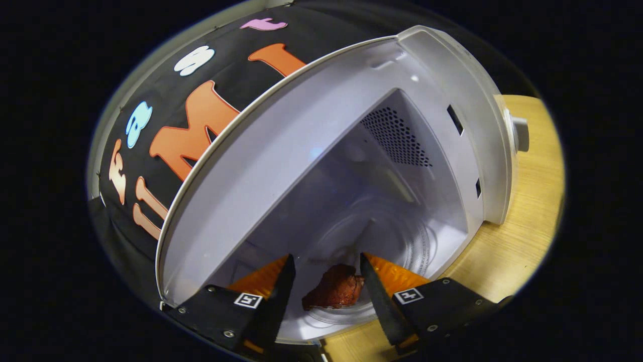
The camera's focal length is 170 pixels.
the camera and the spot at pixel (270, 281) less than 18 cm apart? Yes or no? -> Yes.
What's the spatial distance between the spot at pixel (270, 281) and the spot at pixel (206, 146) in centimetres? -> 49 cm.
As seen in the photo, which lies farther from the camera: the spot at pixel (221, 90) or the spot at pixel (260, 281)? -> The spot at pixel (221, 90).
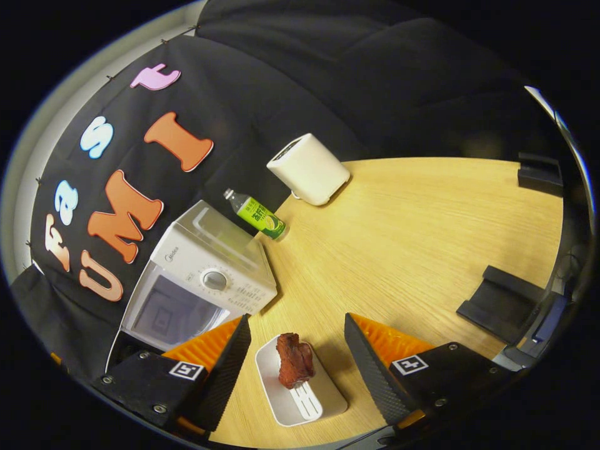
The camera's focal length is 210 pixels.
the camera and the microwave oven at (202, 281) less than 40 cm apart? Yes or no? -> Yes.
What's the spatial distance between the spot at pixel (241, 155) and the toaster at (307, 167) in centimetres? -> 42 cm.
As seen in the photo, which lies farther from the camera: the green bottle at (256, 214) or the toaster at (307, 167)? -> The green bottle.
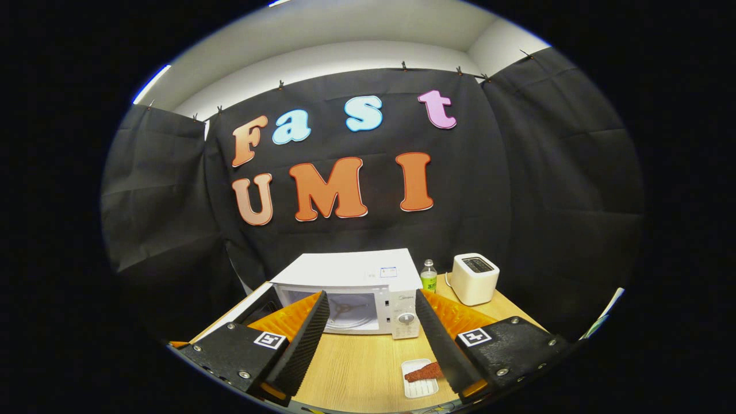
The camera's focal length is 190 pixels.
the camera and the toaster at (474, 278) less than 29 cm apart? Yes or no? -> No.
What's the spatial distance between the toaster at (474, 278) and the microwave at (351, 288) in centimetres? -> 39 cm.
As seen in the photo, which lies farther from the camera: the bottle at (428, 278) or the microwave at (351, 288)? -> The bottle.
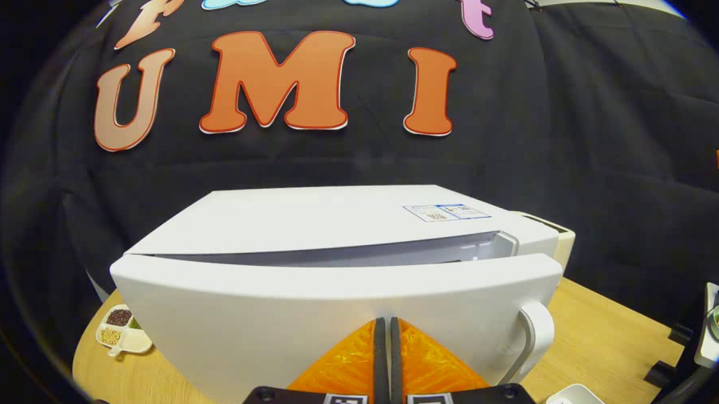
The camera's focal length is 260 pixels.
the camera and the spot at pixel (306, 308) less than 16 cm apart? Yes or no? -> Yes.
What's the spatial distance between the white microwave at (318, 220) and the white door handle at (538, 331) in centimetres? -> 20 cm.
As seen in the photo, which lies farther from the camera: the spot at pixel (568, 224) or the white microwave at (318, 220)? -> The spot at pixel (568, 224).
